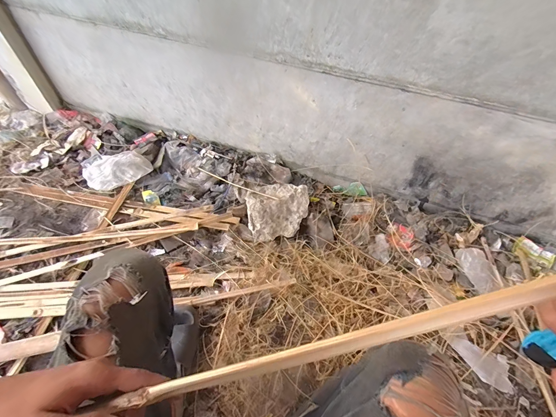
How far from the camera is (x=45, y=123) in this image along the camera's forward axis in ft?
3.87

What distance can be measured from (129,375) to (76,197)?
95.7 cm

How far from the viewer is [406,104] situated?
0.80 meters

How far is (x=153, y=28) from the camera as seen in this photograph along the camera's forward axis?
842mm

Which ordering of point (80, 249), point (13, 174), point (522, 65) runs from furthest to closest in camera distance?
point (13, 174) > point (80, 249) > point (522, 65)

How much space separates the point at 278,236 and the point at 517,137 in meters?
0.73

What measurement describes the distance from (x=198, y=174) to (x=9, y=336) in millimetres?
733

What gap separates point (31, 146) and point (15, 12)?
0.47 m

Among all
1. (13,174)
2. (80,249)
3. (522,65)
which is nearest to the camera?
(522,65)

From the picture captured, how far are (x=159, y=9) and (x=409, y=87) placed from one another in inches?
29.30

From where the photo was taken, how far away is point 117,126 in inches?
46.66

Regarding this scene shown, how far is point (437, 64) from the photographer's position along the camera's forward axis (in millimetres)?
695

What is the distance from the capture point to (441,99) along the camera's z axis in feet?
2.48

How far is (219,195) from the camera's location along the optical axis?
107.0 cm

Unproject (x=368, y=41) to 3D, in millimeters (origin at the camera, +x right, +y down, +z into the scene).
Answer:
(227, -420, 698)

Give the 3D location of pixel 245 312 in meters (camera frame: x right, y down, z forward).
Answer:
(-0.094, 0.300, 0.794)

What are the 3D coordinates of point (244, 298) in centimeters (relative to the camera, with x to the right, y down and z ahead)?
(-9.7, 26.5, 80.9)

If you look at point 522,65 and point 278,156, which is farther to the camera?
point 278,156

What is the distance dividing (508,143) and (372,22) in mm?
500

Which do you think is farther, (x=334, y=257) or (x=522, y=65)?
(x=334, y=257)

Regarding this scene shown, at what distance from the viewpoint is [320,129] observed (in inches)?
37.43

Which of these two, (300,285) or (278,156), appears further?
(278,156)

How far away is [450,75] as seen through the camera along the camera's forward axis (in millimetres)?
705
